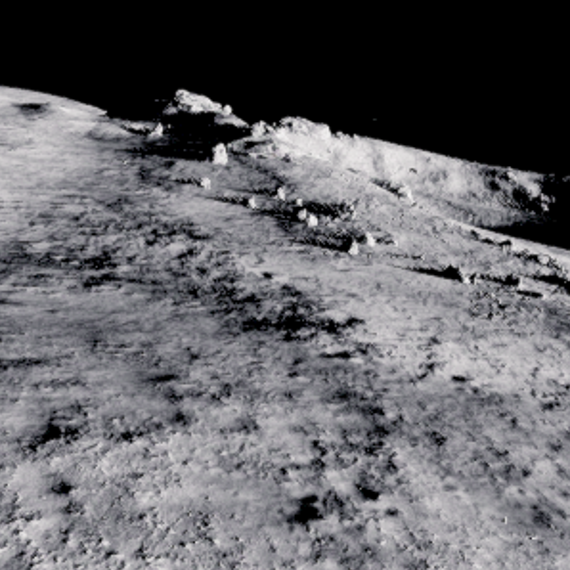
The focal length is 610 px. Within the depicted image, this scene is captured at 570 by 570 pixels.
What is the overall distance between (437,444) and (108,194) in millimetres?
46839

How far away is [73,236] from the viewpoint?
99.8 ft

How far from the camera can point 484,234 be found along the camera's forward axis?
78.5 metres

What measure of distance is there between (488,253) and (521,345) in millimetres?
38007

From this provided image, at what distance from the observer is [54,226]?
32.0 m

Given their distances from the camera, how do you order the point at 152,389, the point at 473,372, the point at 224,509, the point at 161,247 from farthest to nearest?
the point at 161,247 > the point at 473,372 > the point at 152,389 > the point at 224,509

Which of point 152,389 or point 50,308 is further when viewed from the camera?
point 50,308

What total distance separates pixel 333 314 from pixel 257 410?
14.0m

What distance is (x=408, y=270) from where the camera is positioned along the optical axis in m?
44.0

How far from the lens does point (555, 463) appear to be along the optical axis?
42.5ft

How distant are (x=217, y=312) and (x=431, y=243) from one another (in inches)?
1773

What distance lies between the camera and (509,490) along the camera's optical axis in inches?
425

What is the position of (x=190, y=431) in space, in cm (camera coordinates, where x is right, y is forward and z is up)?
(-138, 897, -195)

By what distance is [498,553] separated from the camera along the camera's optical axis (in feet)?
27.3

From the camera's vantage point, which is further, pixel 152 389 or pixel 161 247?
pixel 161 247

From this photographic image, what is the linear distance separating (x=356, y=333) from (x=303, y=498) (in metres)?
13.9

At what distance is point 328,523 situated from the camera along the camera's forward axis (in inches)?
299

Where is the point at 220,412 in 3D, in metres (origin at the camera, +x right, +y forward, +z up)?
(-1.08, 10.20, -1.91)

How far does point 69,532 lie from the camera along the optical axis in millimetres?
5640

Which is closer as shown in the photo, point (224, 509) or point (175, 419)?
point (224, 509)

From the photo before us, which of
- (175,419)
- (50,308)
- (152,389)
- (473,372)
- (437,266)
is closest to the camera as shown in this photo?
(175,419)

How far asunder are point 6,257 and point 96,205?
23112 mm

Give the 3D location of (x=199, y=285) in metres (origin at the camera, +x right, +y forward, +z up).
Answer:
(-3.50, 24.84, 0.05)
